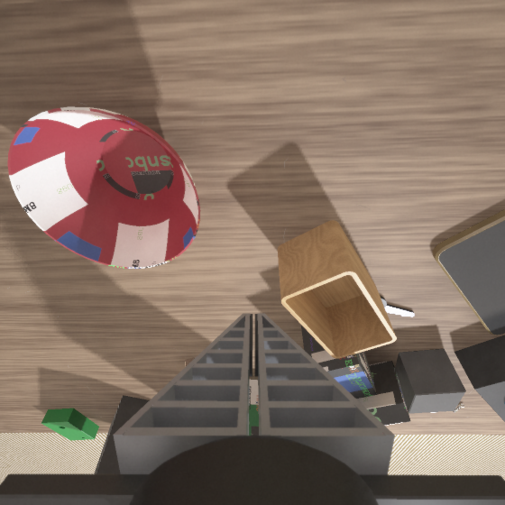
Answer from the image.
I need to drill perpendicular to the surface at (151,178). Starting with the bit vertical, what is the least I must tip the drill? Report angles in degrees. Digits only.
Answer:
0
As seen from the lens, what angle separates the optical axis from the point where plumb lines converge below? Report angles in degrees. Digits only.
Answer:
41
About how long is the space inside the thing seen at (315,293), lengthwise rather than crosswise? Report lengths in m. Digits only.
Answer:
0.084
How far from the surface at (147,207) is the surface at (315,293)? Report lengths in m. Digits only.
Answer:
0.156
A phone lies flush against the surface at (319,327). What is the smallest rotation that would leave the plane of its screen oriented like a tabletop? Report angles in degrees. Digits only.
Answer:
90
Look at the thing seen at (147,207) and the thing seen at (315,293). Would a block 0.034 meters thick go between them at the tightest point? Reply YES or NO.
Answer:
YES
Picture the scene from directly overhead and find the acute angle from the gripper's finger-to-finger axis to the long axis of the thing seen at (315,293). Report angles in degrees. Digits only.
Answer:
56
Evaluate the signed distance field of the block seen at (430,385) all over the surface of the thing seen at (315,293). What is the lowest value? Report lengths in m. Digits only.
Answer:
0.114
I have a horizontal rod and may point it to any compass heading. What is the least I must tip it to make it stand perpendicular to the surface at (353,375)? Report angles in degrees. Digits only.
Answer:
90
